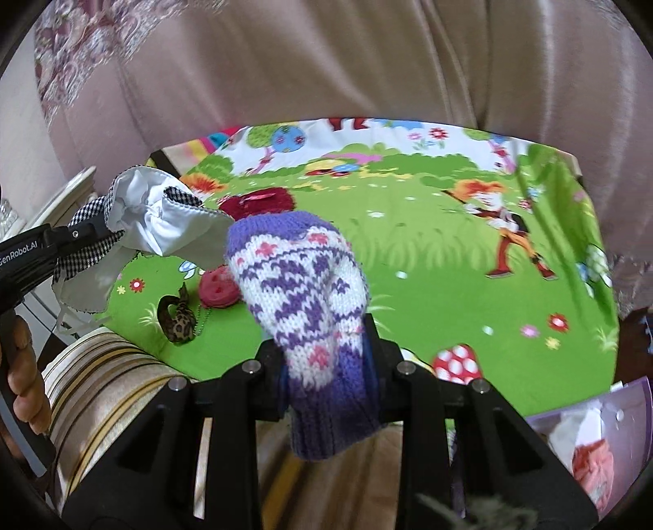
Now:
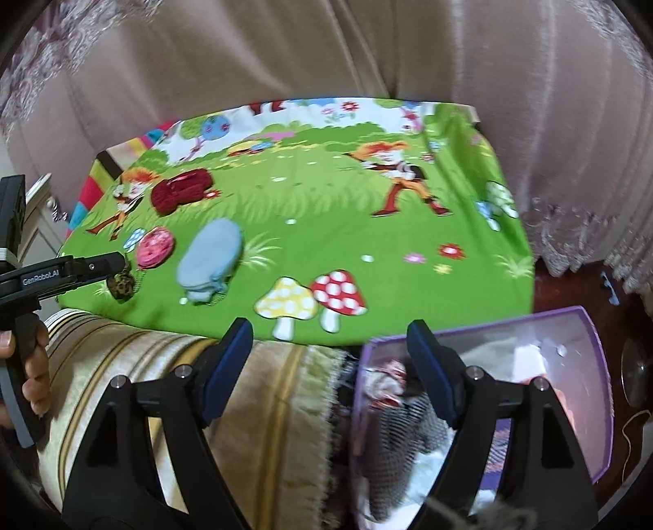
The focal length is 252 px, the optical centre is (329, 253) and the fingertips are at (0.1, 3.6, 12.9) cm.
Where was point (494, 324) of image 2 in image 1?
[584, 399]
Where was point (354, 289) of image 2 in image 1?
[476, 368]
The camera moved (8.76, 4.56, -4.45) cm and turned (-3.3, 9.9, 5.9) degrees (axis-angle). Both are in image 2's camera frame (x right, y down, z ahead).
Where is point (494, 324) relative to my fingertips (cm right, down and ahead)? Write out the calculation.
In image 1: (584, 399)
Lens distortion: too large to triangulate
Depth ≈ 20.8 cm
Right of the camera ≈ 16.6 cm
Down from the camera ≈ 7.2 cm
From the fingertips = (right, down, depth) − fingertips = (16.6, 7.2, 20.8) − (0.1, 3.6, 12.9) = (16.5, 3.6, 7.9) cm
Between the fingers? no
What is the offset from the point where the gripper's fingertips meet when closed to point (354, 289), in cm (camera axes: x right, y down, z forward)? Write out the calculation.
In image 1: (476, 368)
Lens distortion: too large to triangulate
Depth ≈ 26.2 cm
Right of the camera = (x − centre x) × depth ÷ focal length = (354 − 329) × 26.2 ÷ 252 = 2.6 cm
Down from the camera = (y − centre y) × depth ÷ focal length = (289 − 253) × 26.2 ÷ 252 = 3.7 cm
From the fingertips = (right, down, depth) − fingertips = (2.6, 3.7, 26.2) − (0.1, 3.6, 12.9) = (2.5, 0.1, 13.3) cm
Between the fingers? no
